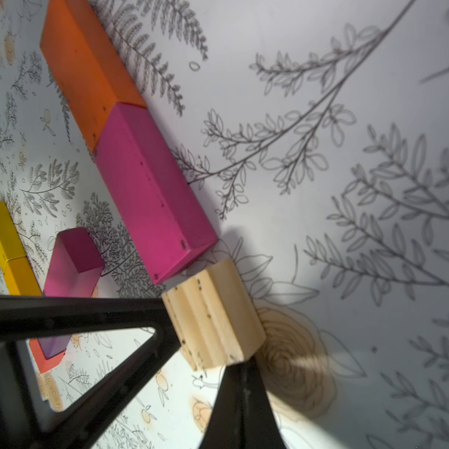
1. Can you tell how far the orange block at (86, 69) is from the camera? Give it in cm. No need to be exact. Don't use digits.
ten centimetres
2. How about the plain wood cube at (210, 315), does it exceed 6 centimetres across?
no
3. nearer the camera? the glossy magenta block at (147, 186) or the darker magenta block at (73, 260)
the glossy magenta block
